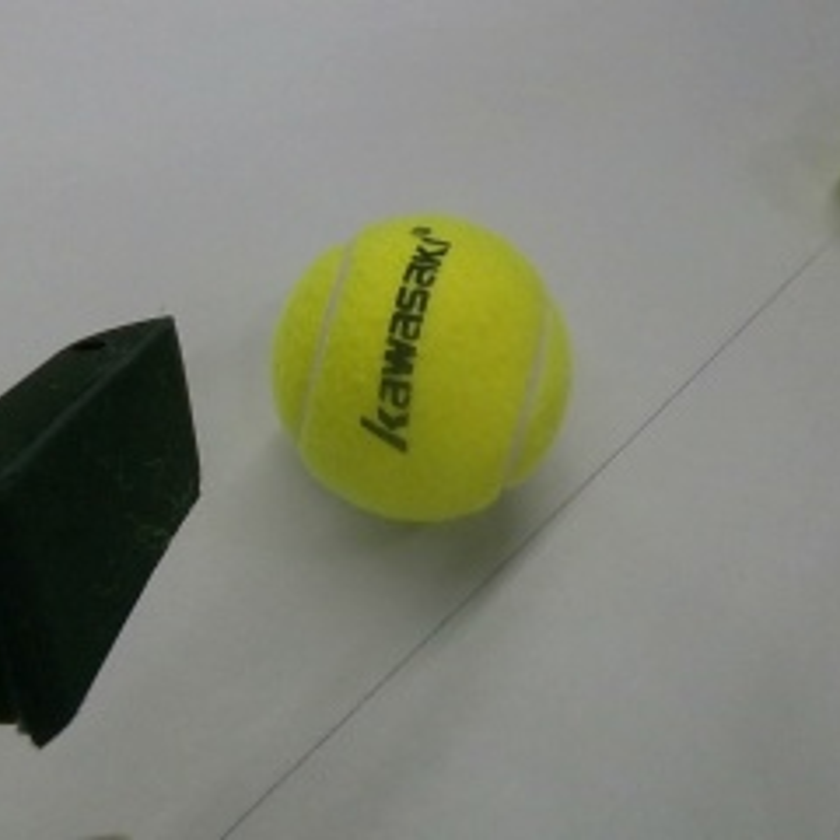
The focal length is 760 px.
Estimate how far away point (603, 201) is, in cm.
26.7
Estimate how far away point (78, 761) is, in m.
0.14
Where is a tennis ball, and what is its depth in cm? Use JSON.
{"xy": [418, 344], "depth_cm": 13.9}
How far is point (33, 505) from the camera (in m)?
0.07
